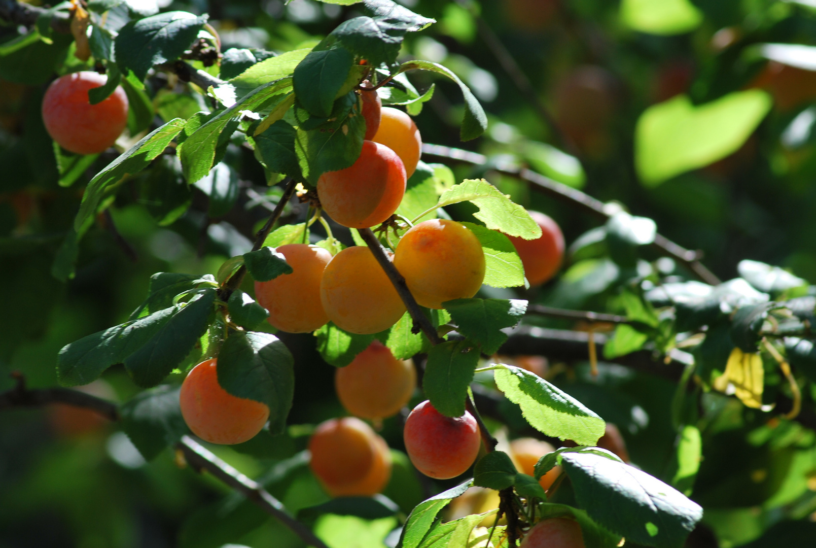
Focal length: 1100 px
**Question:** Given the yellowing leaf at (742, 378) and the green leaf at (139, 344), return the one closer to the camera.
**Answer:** The green leaf.

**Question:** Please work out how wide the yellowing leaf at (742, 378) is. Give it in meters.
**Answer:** 0.021 meters.

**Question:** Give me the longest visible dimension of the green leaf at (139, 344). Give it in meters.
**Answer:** 0.048 meters.

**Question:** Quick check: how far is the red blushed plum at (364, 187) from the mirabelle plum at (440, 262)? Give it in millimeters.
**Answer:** 32 millimeters.

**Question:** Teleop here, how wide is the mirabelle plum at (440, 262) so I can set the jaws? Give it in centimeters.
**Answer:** 2.7 centimeters.

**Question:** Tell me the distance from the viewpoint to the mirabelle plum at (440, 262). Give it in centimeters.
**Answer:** 33.2 centimeters.

